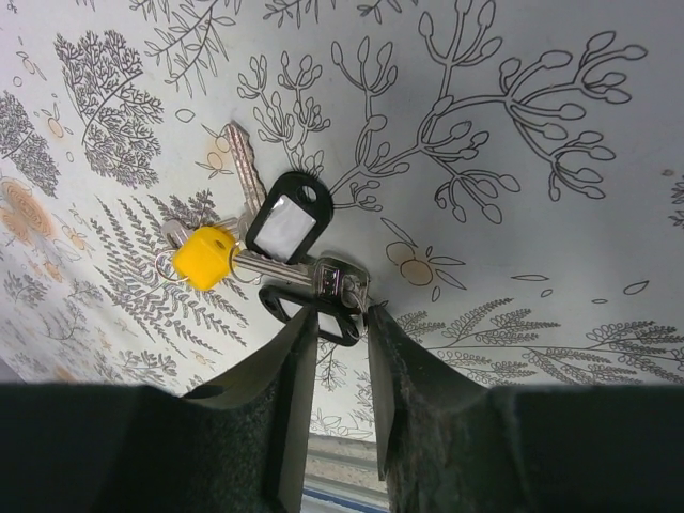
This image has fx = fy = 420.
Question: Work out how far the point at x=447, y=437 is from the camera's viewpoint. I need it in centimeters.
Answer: Around 4 centimeters.

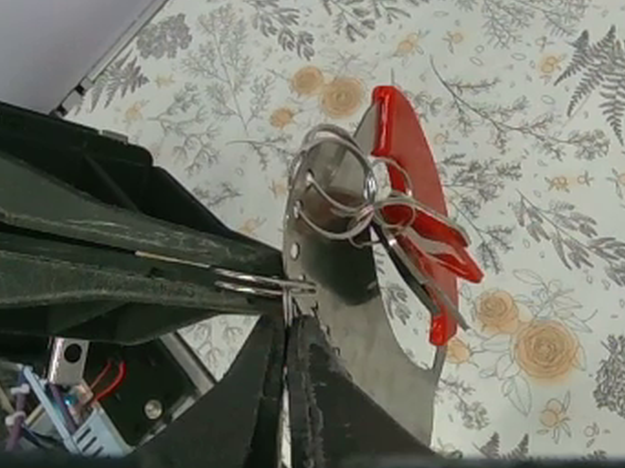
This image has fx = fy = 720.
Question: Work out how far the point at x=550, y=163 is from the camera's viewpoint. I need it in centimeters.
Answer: Around 51 centimeters.

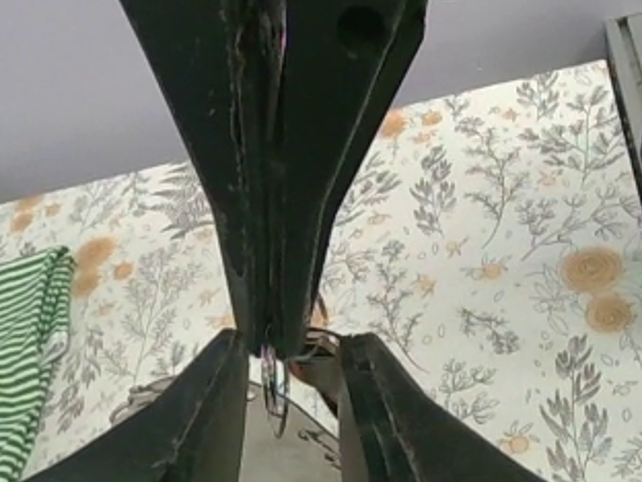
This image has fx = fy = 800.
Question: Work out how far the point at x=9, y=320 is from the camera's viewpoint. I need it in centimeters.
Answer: Around 69 centimeters.

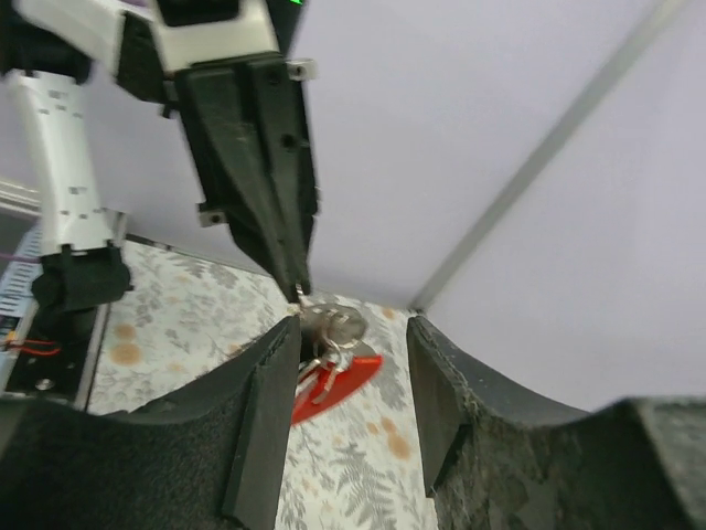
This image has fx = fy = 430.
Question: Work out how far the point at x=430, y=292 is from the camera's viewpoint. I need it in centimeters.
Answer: Around 114 centimeters.

